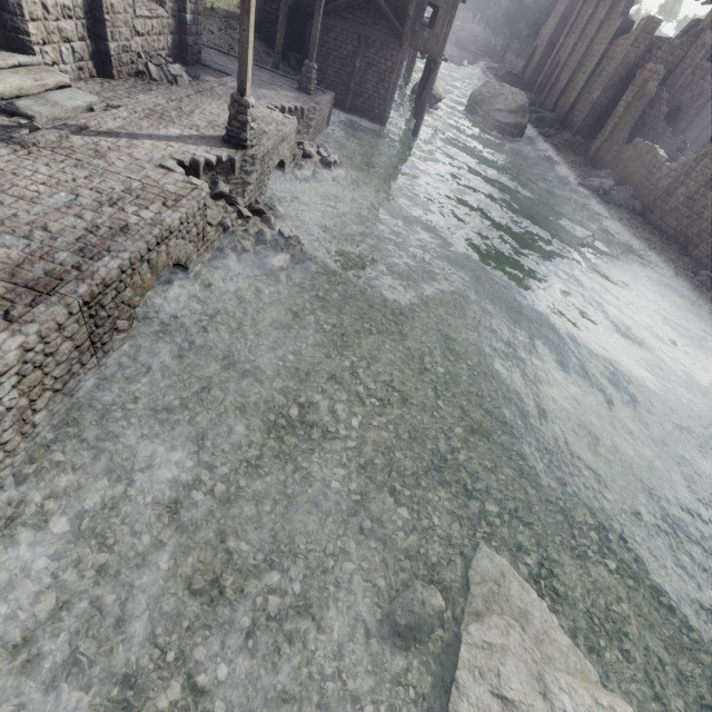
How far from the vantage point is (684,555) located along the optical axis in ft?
26.3

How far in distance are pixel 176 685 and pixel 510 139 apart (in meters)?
44.1

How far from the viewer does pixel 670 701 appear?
5926mm

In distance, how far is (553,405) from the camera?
10305 mm

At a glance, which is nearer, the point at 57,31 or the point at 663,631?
the point at 663,631

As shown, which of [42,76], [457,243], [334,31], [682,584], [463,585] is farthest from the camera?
[334,31]

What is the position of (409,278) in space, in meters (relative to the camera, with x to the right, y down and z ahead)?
(1.90, -2.72, 12.51)

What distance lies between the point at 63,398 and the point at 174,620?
144 inches

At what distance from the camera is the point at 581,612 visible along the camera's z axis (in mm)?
6488

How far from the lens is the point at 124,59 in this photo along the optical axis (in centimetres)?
1190

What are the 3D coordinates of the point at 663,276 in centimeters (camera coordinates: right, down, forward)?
(1686, -436, 1952)

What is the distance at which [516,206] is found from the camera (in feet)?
74.1

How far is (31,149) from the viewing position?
25.1 feet

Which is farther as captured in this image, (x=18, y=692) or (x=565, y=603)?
(x=565, y=603)

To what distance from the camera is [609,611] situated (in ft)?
21.9

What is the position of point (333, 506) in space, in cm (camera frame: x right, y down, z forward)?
(-40, 267, 631)

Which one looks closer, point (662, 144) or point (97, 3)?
point (97, 3)

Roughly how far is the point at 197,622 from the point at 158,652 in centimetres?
48

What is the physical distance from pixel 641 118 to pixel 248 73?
119 feet

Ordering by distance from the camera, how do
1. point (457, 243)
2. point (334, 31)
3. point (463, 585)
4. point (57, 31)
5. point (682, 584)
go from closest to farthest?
point (463, 585)
point (682, 584)
point (57, 31)
point (457, 243)
point (334, 31)

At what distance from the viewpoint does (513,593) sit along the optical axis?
20.0ft

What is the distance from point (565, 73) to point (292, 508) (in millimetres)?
56672

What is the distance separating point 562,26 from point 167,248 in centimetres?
6684
